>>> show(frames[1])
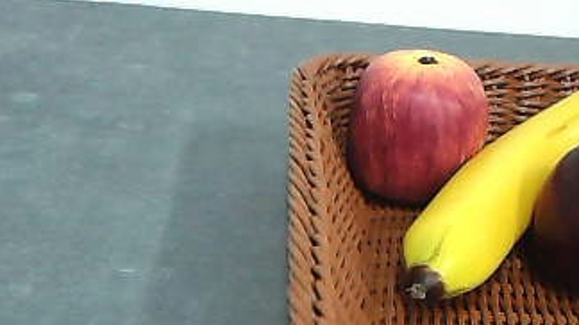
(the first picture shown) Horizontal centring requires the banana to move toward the left.
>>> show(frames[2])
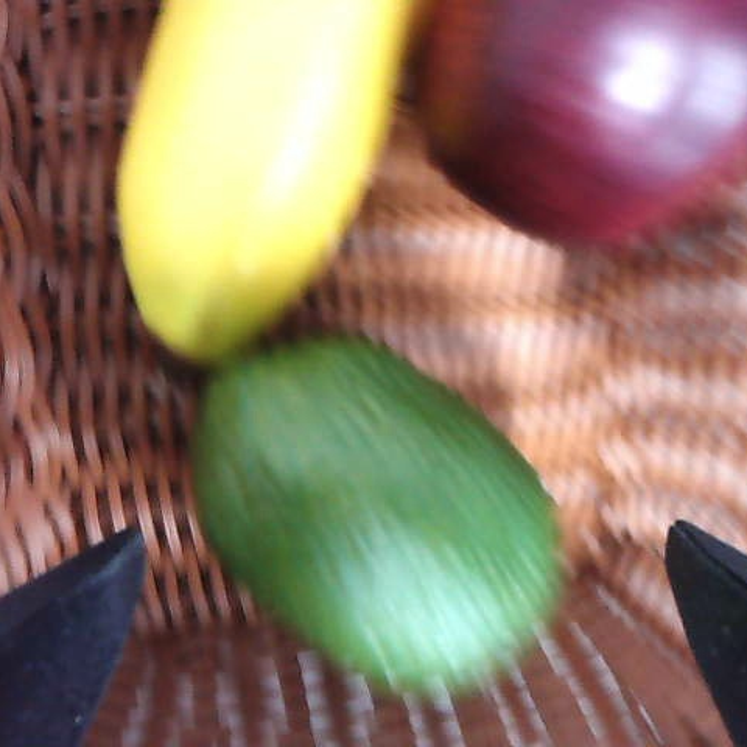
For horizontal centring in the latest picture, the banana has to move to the right.
